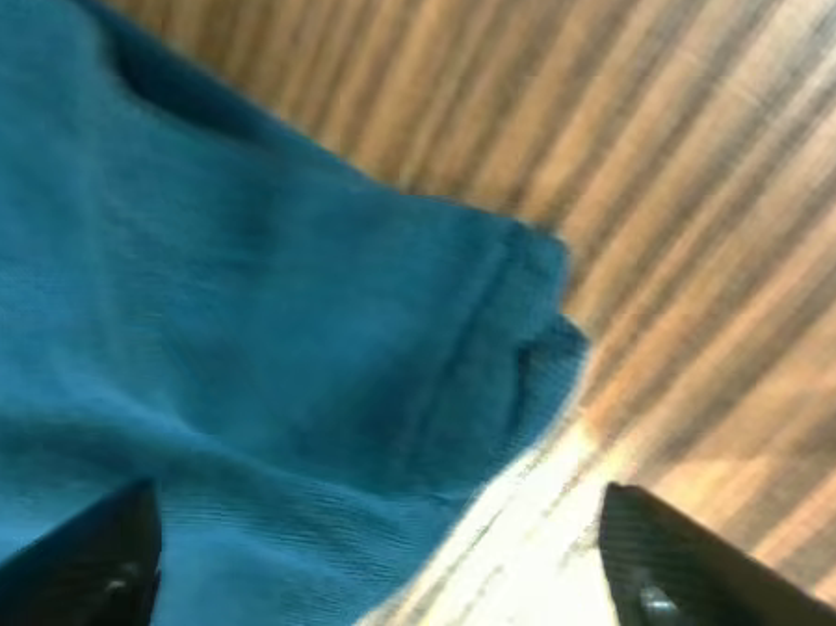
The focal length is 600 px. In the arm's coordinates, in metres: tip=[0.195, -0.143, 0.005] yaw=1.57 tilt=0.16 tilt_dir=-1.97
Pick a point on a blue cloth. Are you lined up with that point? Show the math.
Blue cloth: pixel (129, 298)
Spot straight below the gripper: (405, 455)
Error right in the image: about -0.050 m
Error up in the image: about 0.027 m
Image right, in the arm's axes = (cos(yaw), sin(yaw)) = (cos(1.57), sin(1.57)) = (0.001, 1.000)
Image up, in the arm's axes = (-sin(yaw), cos(yaw)) = (-1.000, 0.001)
Move = error right * image right + error up * image up = -0.050 * (0.001, 1.000) + 0.027 * (-1.000, 0.001) = (-0.027, -0.050) m
Target = tip + move = (0.195, -0.143) + (-0.027, -0.050) = (0.168, -0.193) m
Length of the move = sqrt((-0.027)^2 + (-0.050)^2) = 0.057 m
Lined up (within 0.02 m)? 0.057 >= 0.02, so no
